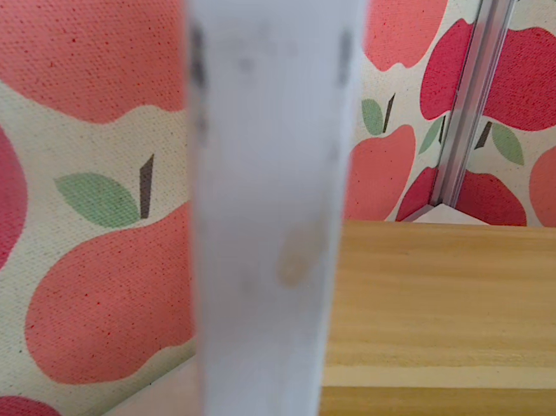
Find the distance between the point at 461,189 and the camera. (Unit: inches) 28.2 inches
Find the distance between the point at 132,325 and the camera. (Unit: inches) 13.3 inches
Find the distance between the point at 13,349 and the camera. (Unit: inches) 10.7 inches
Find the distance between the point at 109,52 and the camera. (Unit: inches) 10.0 inches
